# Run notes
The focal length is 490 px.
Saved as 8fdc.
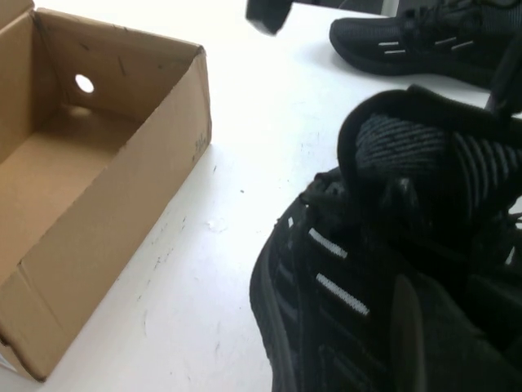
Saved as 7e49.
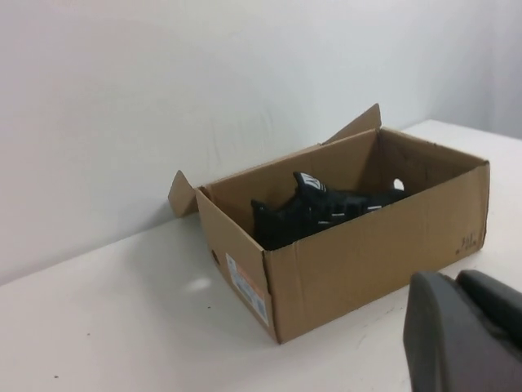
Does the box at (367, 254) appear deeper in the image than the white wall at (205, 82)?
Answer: no
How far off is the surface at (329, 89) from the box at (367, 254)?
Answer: roughly 0.491m
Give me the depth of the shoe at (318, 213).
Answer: roughly 0.664m
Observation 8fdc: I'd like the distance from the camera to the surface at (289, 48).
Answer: roughly 0.719m
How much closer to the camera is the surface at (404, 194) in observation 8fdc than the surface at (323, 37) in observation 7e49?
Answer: 0.768m
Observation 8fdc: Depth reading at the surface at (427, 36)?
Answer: roughly 0.631m
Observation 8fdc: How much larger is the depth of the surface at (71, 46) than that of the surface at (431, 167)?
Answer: roughly 0.407m
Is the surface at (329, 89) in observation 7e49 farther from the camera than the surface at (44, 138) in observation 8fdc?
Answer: yes
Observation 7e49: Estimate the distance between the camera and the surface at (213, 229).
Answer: roughly 0.658m
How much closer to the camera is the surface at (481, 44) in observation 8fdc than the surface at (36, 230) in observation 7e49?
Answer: 0.162m
